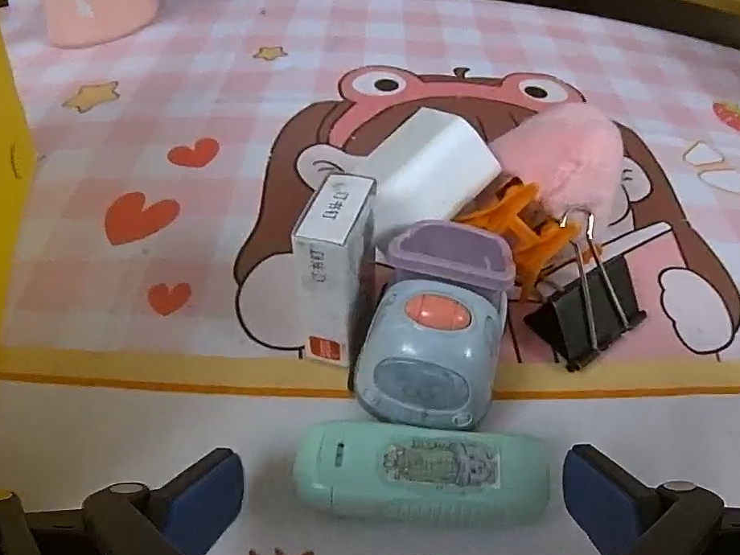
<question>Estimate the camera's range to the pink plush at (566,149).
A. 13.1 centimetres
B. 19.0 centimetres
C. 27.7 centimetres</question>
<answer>B.</answer>
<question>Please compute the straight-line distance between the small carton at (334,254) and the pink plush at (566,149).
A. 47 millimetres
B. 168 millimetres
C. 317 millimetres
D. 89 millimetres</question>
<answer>D.</answer>
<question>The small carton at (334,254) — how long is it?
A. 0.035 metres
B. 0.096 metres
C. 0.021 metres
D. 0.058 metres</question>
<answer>D.</answer>
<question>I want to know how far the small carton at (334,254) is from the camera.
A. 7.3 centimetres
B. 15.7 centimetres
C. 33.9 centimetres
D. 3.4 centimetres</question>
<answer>B.</answer>
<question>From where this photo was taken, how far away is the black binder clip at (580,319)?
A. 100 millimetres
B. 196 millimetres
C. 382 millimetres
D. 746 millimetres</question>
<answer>B.</answer>
